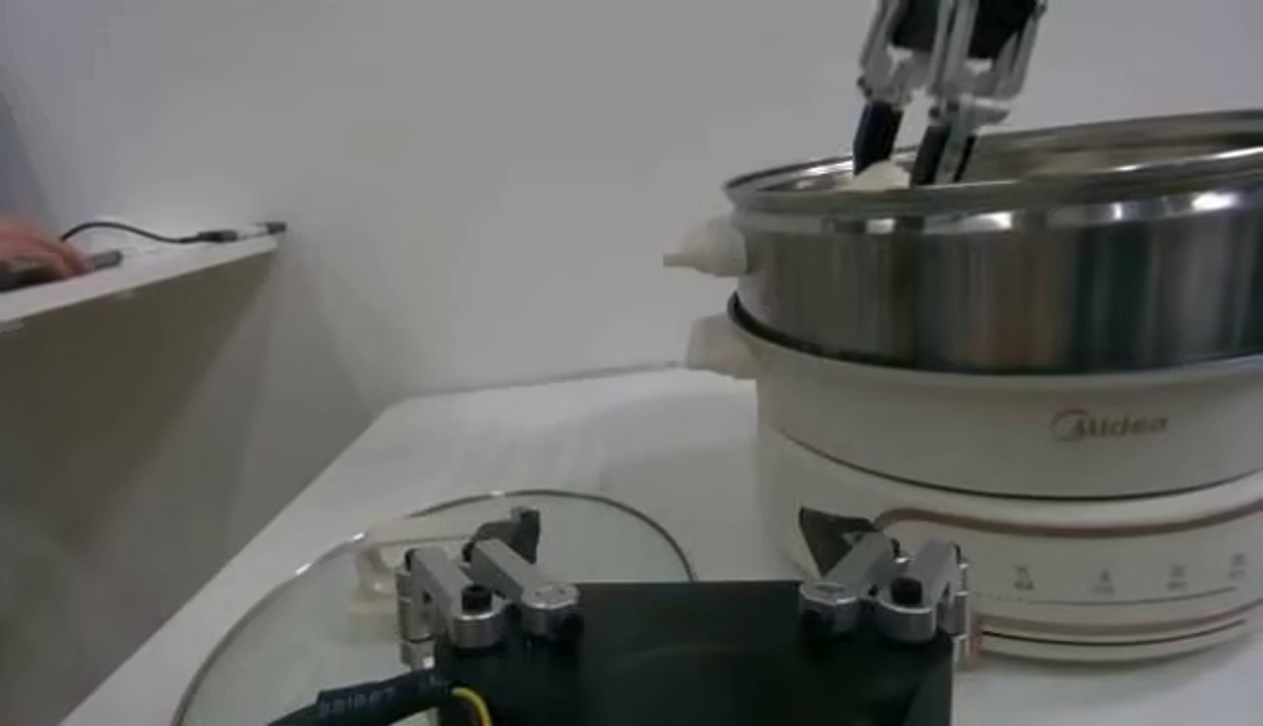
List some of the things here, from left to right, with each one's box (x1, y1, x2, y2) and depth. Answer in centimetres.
white electric cooker: [689, 316, 1263, 661], 25.9 cm
stainless steel steamer pot: [726, 110, 1263, 375], 22.6 cm

